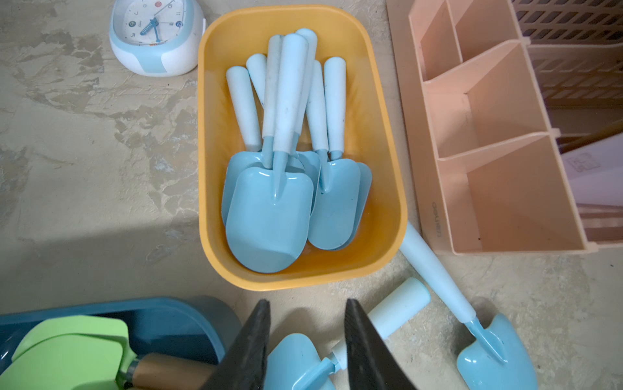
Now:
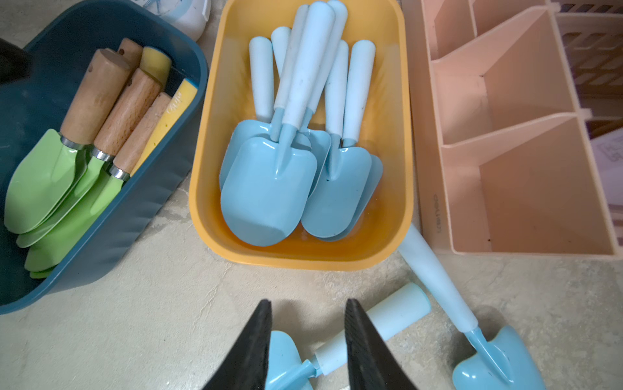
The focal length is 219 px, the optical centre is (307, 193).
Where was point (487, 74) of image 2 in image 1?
[470, 92]
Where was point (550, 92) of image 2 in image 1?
[525, 113]
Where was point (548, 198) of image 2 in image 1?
[529, 202]
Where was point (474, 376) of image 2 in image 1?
[475, 361]
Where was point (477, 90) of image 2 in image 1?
[462, 106]
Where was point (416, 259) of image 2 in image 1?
[419, 261]
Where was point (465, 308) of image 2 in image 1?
[464, 301]
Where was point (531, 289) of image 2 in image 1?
[515, 278]
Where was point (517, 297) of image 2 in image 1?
[505, 287]
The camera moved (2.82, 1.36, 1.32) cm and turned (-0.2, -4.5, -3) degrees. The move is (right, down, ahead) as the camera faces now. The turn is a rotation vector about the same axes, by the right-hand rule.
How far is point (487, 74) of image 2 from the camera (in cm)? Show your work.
Same point in image 1: (470, 92)
Lens distortion: small, but non-square pixels can throw off triangulation
Estimated depth ≈ 21.3 cm
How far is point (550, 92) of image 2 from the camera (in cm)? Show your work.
Same point in image 1: (525, 113)
Lens distortion: small, but non-square pixels can throw off triangulation
Estimated depth ≈ 15.7 cm
